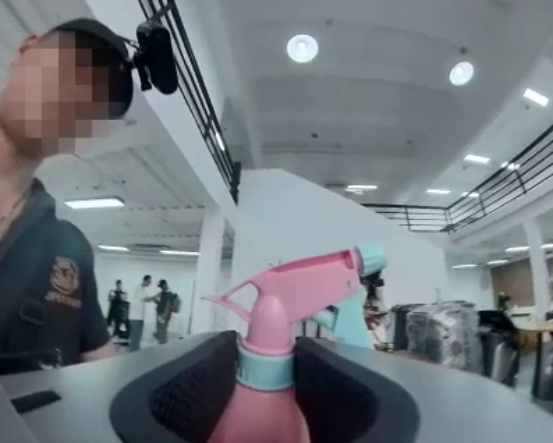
(1) Compute the depth of the surface at [328, 92] in camera coordinates. A rough figure will do.
Solution: approximately 13 ft
(2) I'd like the distance from the camera to the surface at [114, 268]. A rough figure will do.
Solution: approximately 15 ft
(3) Does the surface at [396, 241] appear closer to the camera than the surface at [294, 99] in this picture?
Solution: yep
(4) Give the depth of the surface at [134, 222] relative to the camera. A rough figure will do.
Solution: approximately 13 ft
(5) i need the depth for the surface at [401, 158]
A rough figure will do.
Solution: approximately 17 ft
(6) Depth of the surface at [417, 179] from the viewer? A rough figure will do.
Solution: approximately 17 ft
(7) Report the point-to-point distance between the surface at [134, 222] and the surface at [396, 241]. A rough figure will do.
Solution: approximately 17 ft
